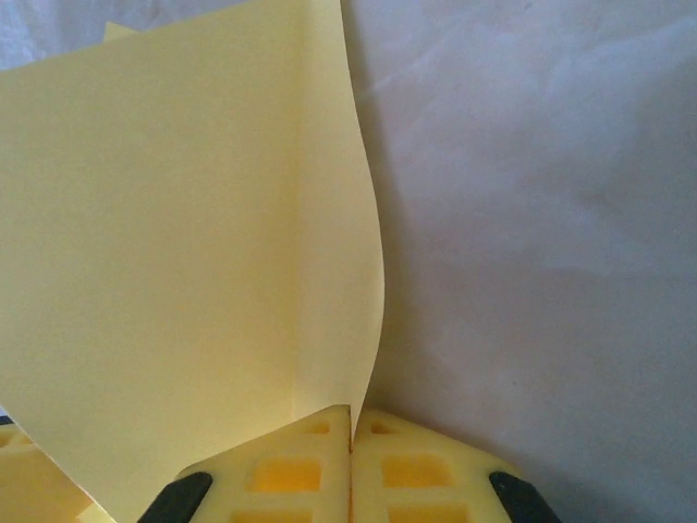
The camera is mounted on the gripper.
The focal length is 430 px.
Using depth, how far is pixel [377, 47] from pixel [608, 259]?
5.2 cm
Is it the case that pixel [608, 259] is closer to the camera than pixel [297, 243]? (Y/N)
Y
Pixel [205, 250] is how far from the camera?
10.4 cm
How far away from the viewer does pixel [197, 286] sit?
10.5 cm
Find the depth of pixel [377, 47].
7.6 cm
